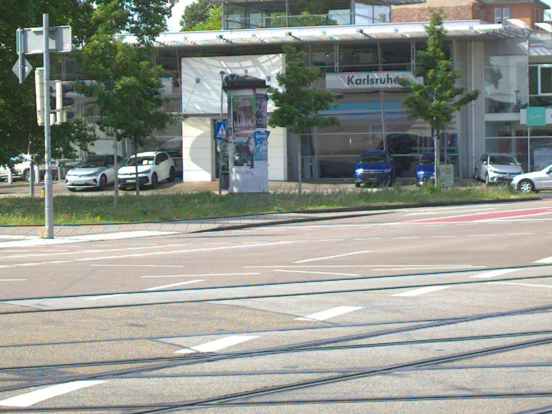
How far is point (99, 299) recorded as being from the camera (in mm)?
19041

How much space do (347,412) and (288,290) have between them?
9.67 m

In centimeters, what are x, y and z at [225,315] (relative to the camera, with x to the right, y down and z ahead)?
(-49, 104, 1671)

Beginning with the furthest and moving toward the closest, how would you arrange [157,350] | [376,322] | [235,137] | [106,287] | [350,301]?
[235,137]
[106,287]
[350,301]
[376,322]
[157,350]

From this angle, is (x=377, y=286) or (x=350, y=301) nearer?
(x=350, y=301)

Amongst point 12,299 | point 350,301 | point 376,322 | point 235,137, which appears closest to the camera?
point 376,322

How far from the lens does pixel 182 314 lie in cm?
1684

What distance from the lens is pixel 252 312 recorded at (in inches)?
667

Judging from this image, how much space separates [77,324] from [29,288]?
4.56 metres

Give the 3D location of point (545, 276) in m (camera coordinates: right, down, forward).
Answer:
(3.32, 0.86, 21.41)

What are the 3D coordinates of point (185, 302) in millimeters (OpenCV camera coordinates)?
(-968, 1010, 18431)

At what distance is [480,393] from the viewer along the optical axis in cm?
1101

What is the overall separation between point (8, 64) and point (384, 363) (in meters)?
45.2

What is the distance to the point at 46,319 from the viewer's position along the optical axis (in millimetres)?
16533

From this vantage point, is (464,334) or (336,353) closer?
(336,353)

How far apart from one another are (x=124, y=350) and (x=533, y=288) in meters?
7.27

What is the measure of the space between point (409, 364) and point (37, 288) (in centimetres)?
864

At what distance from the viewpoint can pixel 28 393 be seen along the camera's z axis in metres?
11.2

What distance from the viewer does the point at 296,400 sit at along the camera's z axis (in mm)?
10728

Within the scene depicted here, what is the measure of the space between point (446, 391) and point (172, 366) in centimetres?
238

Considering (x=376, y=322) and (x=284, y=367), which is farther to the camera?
(x=376, y=322)

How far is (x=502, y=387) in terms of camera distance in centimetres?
1138

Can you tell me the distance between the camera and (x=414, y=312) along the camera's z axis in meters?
16.9
